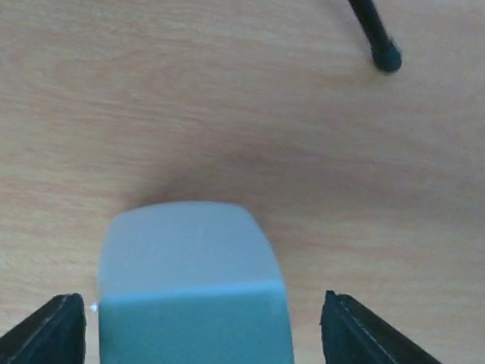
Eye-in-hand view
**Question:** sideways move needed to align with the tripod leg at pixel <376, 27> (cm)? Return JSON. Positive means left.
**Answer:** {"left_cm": -11}

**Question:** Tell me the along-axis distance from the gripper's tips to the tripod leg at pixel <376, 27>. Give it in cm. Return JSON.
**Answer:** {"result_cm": 22}

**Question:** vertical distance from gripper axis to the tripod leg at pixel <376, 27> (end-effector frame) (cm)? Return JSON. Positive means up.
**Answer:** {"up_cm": 3}

